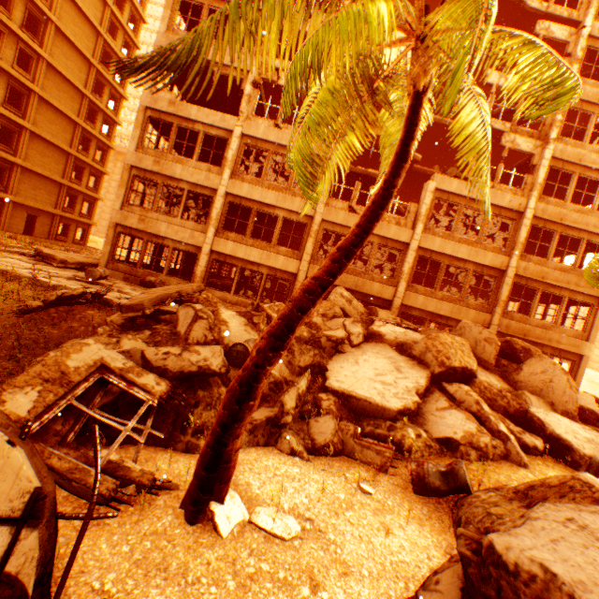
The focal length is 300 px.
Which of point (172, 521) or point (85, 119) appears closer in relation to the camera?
point (172, 521)

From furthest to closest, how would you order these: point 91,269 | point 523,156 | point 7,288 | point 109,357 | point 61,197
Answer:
point 61,197
point 523,156
point 91,269
point 7,288
point 109,357

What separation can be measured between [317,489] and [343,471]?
3.95 ft

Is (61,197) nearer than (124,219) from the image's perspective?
No

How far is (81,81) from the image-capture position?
29312 mm

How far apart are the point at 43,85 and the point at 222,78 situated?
833 inches

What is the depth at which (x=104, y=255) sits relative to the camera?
15.3m

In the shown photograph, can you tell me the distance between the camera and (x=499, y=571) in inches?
68.1

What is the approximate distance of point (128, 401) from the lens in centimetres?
473

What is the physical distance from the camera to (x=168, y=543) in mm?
2707

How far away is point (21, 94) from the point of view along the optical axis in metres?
24.4

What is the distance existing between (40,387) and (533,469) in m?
8.53

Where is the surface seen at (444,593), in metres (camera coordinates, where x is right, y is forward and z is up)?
(1.09, 2.25, -2.21)

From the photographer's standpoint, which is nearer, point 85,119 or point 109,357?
point 109,357

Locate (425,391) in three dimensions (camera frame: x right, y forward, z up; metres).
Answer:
(3.49, 8.30, -2.55)

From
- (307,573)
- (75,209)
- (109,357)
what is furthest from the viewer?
(75,209)

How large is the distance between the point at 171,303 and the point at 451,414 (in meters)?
11.5

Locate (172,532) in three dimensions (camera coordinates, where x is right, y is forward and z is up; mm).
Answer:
(-1202, 2838, -2204)

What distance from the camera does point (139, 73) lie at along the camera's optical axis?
4145 mm

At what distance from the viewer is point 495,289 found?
1522 centimetres

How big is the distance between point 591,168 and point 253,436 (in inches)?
791

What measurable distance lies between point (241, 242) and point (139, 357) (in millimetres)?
10822

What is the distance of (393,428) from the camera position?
6.57 m
